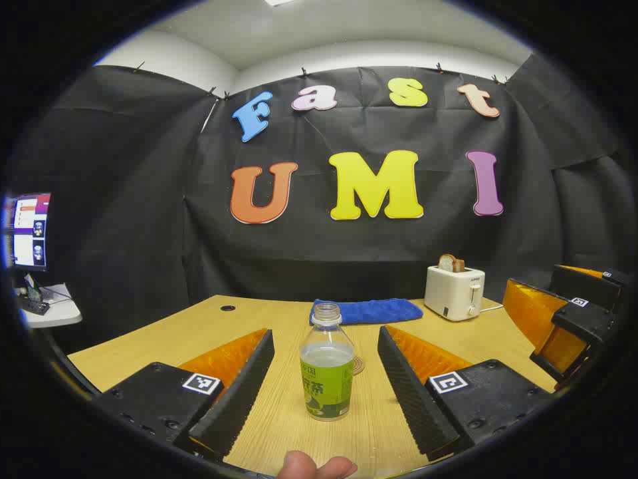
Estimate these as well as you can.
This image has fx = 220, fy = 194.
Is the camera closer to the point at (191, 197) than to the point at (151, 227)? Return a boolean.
false
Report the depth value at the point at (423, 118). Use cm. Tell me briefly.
That's 67.7 cm.
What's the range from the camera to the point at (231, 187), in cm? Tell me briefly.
It's 86.0 cm away.
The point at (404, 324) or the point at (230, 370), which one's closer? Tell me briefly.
The closer one is the point at (230, 370).
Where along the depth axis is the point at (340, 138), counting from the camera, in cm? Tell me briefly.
Roughly 75.5 cm from the viewpoint.
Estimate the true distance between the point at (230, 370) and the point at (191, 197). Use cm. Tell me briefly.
Roughly 99.9 cm.
